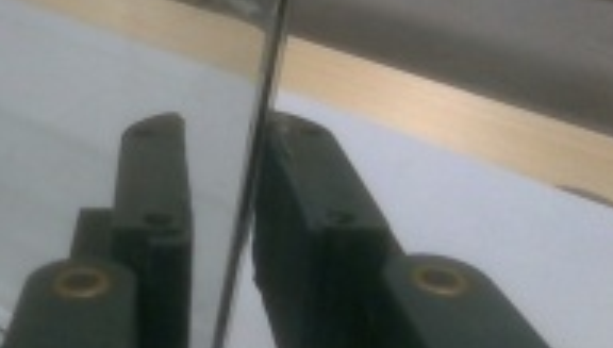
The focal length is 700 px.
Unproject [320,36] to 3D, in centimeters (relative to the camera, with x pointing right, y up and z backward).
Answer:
(3.3, 37.1, -190.3)

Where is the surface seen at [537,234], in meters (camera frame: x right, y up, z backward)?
(0.087, -0.023, -0.296)

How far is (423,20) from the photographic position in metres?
2.100

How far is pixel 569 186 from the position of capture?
359 mm

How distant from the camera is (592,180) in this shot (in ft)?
1.220

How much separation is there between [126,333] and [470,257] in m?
0.227

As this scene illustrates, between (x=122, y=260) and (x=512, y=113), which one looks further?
(x=512, y=113)

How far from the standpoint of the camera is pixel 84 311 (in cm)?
6.2

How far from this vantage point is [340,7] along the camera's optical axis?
6.817 feet

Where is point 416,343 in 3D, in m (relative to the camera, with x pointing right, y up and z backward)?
(0.009, -0.015, -0.065)

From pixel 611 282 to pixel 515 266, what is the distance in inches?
1.36

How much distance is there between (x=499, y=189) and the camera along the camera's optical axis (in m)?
0.314

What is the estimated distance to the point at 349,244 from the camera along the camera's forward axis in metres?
0.078

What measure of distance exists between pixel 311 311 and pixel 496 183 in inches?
9.90

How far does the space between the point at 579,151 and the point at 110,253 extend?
1.166ft

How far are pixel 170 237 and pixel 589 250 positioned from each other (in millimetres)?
251

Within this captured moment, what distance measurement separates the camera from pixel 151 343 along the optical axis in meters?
0.074

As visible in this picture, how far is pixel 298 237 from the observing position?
0.081m

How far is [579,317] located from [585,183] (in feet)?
0.401
